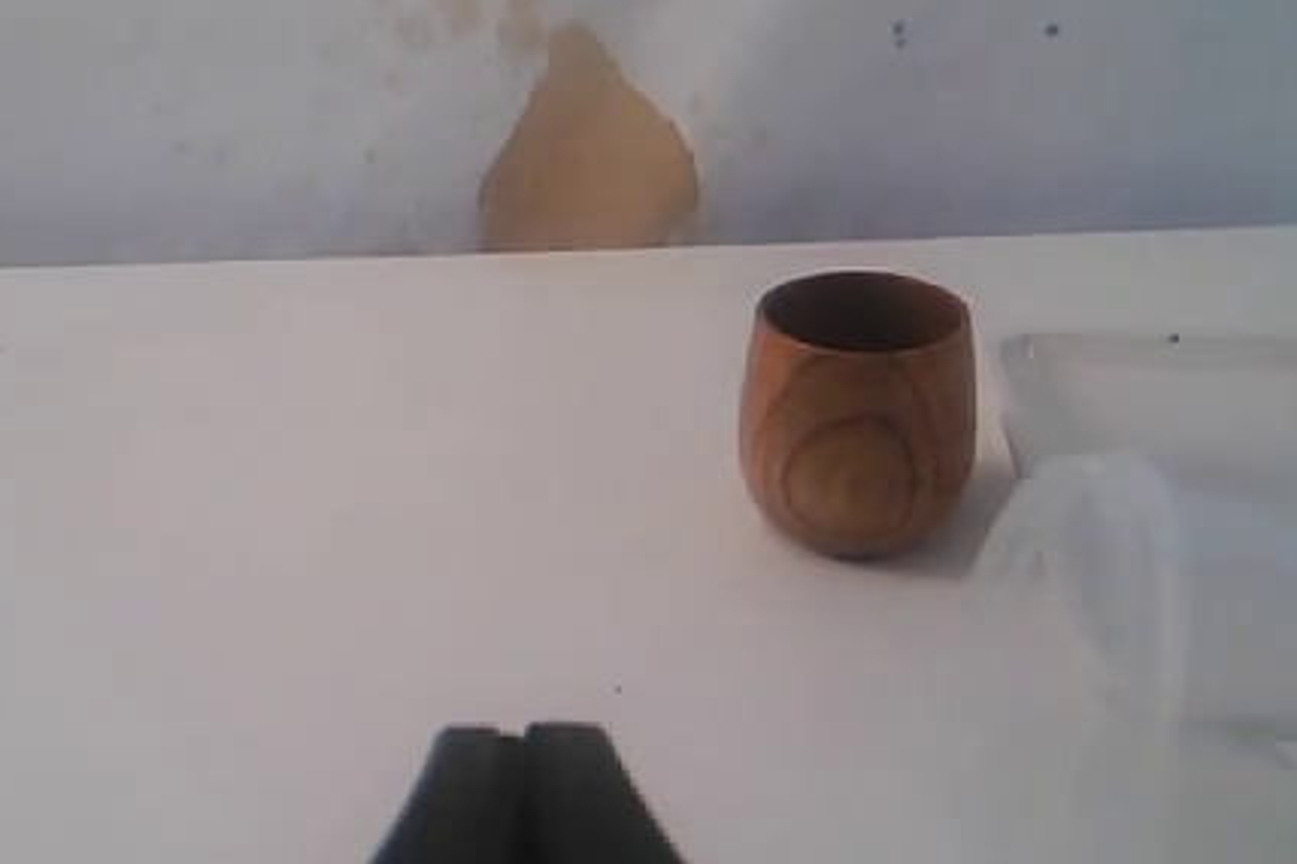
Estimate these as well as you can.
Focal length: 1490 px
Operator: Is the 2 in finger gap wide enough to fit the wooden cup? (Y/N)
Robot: N.
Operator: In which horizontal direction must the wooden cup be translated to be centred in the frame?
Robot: left
